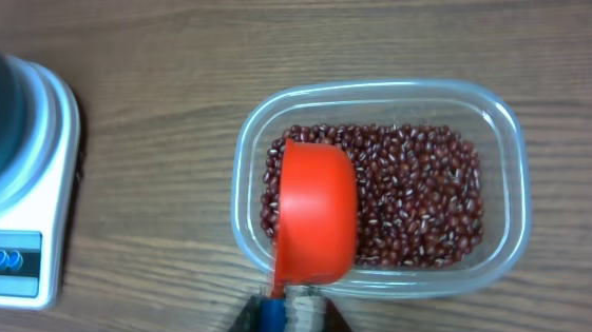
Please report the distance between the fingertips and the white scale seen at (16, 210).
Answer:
0.313 meters
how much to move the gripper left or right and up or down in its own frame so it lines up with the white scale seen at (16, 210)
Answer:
left by 0.244 meters, down by 0.068 meters
